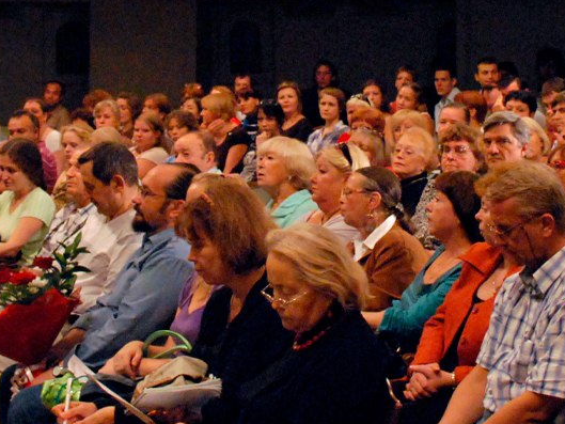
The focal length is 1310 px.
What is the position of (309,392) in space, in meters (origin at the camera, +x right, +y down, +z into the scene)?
(0.06, 0.38, 2.80)

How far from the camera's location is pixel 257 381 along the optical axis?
2982mm

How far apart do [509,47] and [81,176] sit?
868 centimetres

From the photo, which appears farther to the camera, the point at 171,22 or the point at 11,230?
the point at 171,22

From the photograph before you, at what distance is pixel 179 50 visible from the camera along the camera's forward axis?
1368cm

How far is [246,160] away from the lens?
302 inches

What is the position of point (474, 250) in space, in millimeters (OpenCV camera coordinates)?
(469, 94, 3233)

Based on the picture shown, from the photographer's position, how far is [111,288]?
14.3 feet

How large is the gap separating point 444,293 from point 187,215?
0.70m

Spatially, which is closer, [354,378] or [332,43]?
[354,378]

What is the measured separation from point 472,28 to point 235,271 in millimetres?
9784

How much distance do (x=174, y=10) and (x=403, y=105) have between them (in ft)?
17.2

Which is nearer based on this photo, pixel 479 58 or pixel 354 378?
pixel 354 378

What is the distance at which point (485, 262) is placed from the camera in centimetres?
321

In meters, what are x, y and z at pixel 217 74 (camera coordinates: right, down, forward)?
(-0.71, -1.50, 14.20)

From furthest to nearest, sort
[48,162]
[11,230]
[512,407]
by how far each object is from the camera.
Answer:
[48,162] > [11,230] > [512,407]

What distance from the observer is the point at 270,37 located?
14072 millimetres

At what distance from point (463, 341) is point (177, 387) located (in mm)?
699

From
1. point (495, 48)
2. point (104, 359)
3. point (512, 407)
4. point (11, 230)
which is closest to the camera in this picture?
point (512, 407)

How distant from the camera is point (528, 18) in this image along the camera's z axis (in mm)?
12527

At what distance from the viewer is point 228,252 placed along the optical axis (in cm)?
334

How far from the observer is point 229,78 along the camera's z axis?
14.3 m

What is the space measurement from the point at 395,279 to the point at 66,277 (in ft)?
3.36
